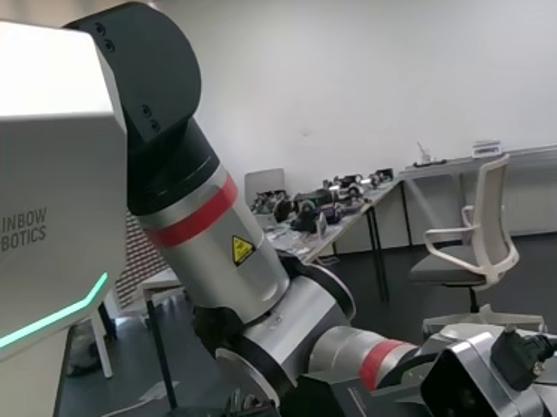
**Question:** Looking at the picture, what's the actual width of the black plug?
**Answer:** Best guess: 21 mm.

